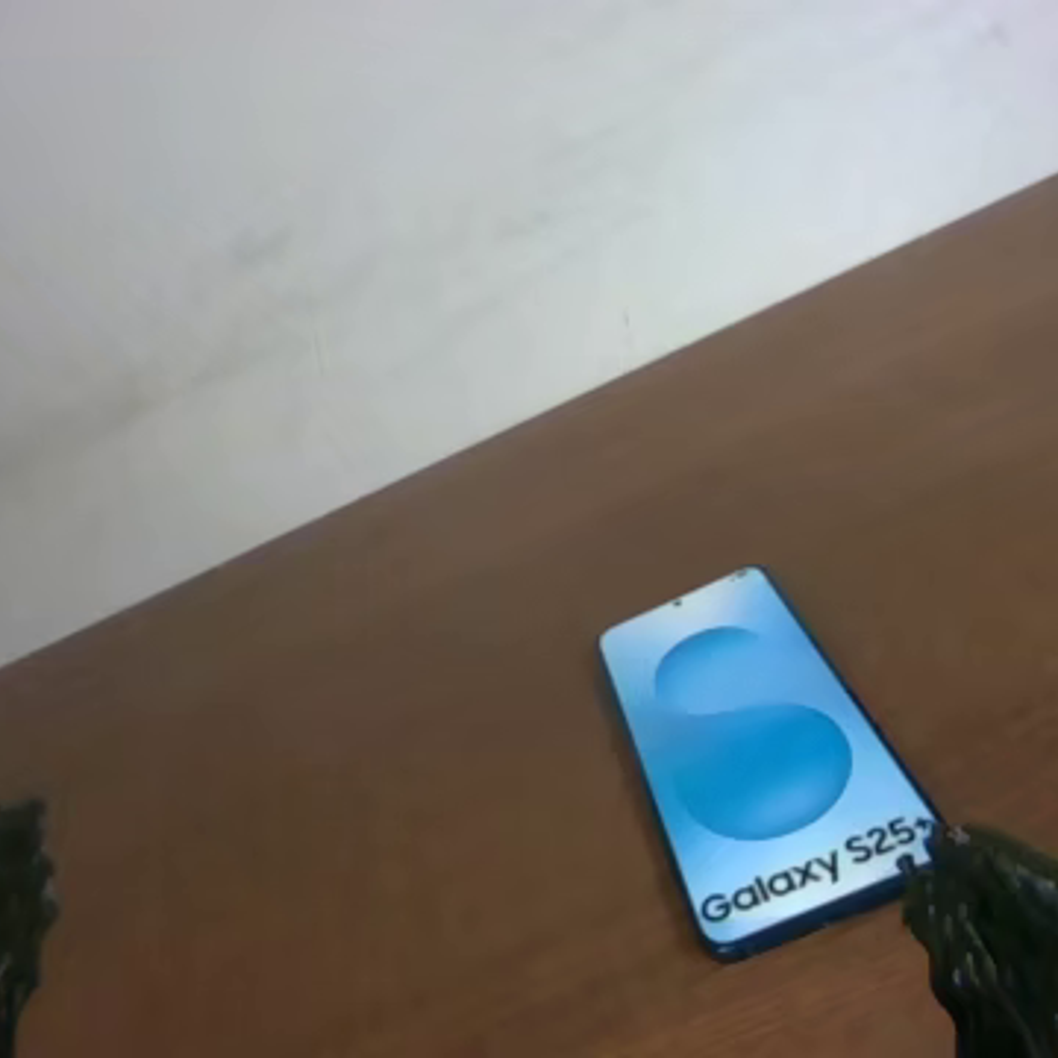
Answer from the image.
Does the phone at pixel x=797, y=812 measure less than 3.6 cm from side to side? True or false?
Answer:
False.
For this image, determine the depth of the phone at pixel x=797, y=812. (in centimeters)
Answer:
29.3 cm.
